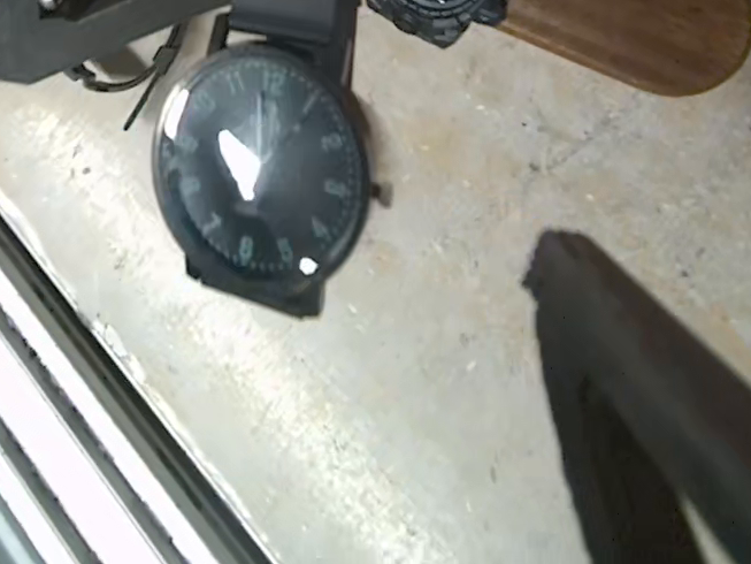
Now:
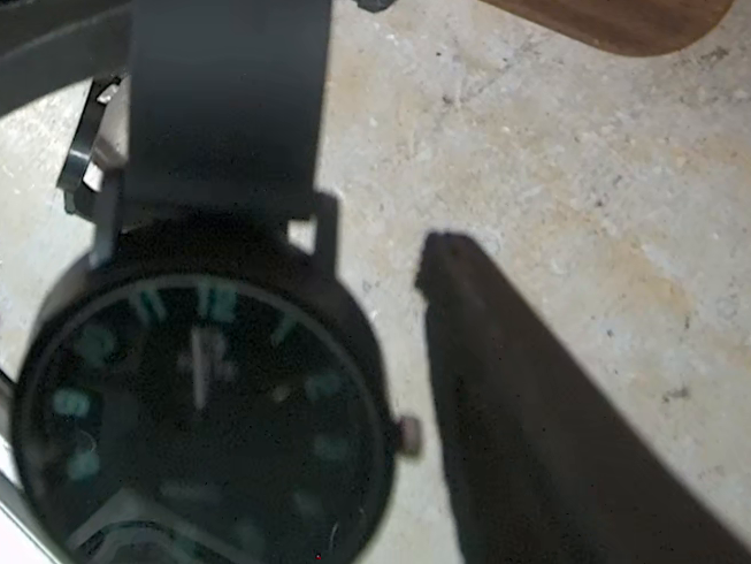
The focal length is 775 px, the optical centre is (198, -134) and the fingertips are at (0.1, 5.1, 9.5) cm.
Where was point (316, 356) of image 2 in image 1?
[328, 122]
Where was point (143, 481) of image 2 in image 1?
[223, 201]
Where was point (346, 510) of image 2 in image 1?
[340, 232]
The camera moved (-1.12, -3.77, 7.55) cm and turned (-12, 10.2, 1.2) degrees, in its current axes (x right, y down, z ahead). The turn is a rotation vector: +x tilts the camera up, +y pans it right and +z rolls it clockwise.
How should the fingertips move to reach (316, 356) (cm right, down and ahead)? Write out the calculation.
Same point in image 1: (328, 122)
Lens distortion: small
With the camera's turn undone = (328, 122) rotated by (12, -10.2, -1.2) degrees = (189, -52)
Disparity in y = -52 - 356 = -408 px
Pixels from centre = -52 - (-134) = 82 px
Depth = (focal length · move down - pixels from centre · move ahead) / disparity = (775 · (-3.77) - 82 · 7.55) / (-408) = (-2921.75 - 619.1) / (-408) = -3540.85 / (-408) = 8.7 cm
Right of the camera ≈ 1.3 cm
Down from the camera ≈ 5.1 cm
Offset = (right, down, depth) - fingertips = (1.3, 5.1, 8.7) - (0.1, 5.1, 9.5) = (1.2, 0.0, -0.8) cm
Between the fingers? yes
